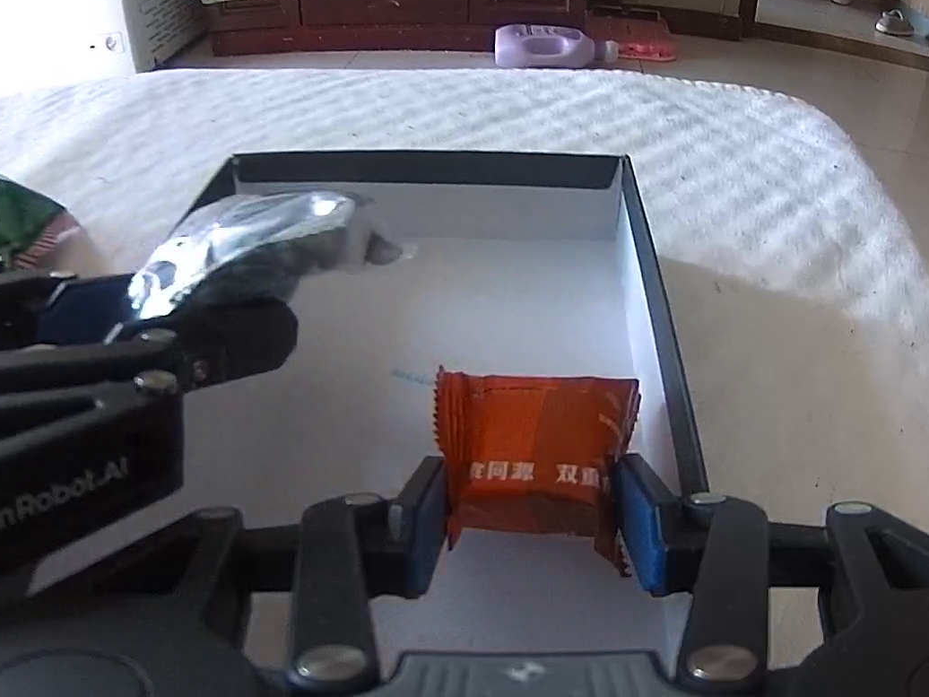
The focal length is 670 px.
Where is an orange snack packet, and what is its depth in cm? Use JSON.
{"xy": [536, 448], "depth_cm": 13.7}
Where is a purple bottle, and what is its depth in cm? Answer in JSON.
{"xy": [550, 45], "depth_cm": 169.6}
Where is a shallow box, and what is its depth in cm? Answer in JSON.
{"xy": [639, 224], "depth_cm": 24.3}
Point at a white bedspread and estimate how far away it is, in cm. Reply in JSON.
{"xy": [787, 188], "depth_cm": 34.1}
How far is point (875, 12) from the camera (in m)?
2.805
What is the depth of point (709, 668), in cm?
5.6
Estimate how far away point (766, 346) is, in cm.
24.9
